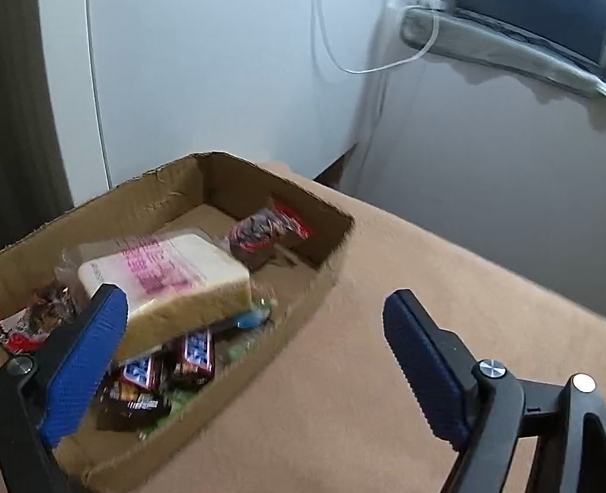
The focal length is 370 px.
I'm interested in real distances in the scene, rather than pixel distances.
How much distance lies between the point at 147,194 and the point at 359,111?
566 millimetres

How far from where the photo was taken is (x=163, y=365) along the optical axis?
8.06 inches

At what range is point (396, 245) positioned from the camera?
35.9 centimetres

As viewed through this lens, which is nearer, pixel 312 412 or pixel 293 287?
pixel 312 412

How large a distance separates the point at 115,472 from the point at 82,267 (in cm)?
13.0

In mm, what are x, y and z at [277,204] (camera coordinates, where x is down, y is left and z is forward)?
(-36, 22, 313)

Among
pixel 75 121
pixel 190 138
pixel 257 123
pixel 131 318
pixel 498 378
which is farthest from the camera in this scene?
pixel 257 123

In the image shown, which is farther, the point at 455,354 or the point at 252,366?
the point at 252,366

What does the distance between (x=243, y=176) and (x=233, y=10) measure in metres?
0.17

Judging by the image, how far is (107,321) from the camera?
95mm

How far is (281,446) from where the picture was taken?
20.3cm

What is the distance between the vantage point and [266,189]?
1.032 ft

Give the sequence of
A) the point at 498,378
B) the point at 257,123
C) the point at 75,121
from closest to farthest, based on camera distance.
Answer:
the point at 498,378
the point at 75,121
the point at 257,123

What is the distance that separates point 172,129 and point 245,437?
264 millimetres

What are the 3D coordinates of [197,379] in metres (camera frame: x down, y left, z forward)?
(0.082, 0.061, 0.207)

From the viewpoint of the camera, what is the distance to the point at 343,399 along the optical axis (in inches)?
9.20

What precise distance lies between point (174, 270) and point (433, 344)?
17.2 cm

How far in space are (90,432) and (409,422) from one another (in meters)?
0.20

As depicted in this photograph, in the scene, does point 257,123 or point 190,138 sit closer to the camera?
point 190,138

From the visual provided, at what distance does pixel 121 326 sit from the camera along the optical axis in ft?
0.34

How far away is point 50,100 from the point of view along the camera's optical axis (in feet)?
0.59

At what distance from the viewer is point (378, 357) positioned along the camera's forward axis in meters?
0.26

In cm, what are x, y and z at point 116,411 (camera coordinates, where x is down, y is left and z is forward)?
(10.0, 10.2, 17.8)
